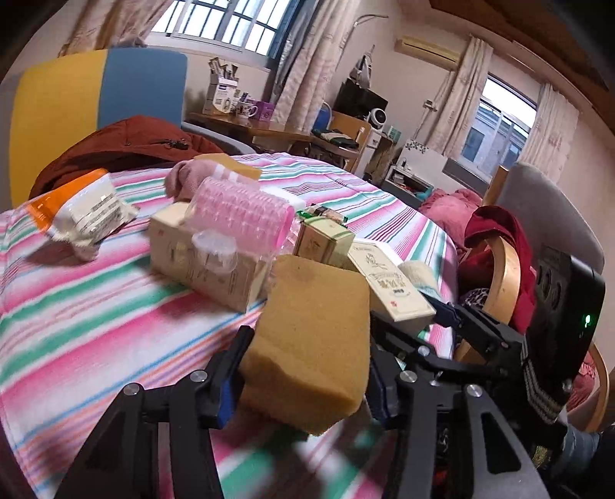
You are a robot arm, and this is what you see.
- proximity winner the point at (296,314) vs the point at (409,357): point at (296,314)
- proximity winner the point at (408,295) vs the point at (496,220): point at (408,295)
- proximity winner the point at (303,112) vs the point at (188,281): point at (188,281)
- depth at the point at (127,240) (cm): 19
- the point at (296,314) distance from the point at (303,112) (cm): 171
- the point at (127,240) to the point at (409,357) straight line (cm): 26
